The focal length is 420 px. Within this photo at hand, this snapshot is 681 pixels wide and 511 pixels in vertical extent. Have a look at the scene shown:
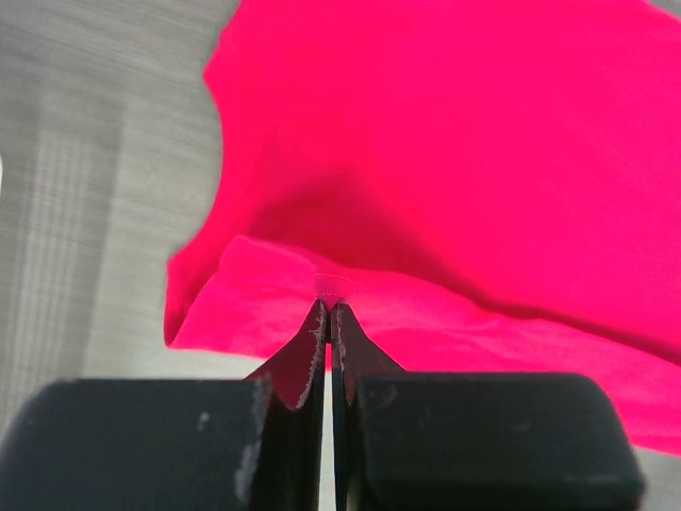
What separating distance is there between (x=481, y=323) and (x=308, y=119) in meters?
0.206

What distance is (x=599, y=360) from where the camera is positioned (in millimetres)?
363

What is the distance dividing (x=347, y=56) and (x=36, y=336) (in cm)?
30.2

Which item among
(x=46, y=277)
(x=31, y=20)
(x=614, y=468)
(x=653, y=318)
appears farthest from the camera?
(x=653, y=318)

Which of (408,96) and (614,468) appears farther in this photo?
(408,96)

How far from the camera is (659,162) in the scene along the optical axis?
31.9cm

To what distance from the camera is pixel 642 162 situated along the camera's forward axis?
31.7 centimetres

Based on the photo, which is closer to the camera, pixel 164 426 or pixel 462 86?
pixel 164 426

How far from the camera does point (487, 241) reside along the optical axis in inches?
12.67

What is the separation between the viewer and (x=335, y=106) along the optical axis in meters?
0.280

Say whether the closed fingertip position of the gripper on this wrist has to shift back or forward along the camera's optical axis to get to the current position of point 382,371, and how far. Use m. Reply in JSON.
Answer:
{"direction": "back", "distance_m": 0.064}

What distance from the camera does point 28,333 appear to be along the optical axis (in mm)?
308

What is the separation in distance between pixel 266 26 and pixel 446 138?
0.460ft

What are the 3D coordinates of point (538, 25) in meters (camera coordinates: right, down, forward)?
(0.132, -0.156, 0.277)

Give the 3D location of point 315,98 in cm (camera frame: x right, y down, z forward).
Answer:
(-1.7, -10.6, 27.7)

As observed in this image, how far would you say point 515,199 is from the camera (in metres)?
0.314

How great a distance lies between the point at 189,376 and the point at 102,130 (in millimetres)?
192

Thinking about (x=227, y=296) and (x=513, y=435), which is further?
(x=227, y=296)

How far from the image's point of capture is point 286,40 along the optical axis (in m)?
0.264

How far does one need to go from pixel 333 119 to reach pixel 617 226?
0.242 m

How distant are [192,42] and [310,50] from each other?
0.242 feet

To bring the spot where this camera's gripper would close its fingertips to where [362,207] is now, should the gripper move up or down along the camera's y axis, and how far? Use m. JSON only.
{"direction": "up", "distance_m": 0.055}

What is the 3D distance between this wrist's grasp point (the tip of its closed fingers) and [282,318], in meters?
0.176

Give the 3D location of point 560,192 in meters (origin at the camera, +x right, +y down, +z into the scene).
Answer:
(0.167, -0.050, 0.317)

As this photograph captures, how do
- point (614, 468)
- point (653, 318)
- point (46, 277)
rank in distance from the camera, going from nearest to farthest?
point (614, 468) < point (46, 277) < point (653, 318)

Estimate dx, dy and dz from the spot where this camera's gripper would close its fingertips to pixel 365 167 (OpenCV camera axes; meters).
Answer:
(0.020, -0.082, 0.146)

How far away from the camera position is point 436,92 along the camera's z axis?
284 millimetres
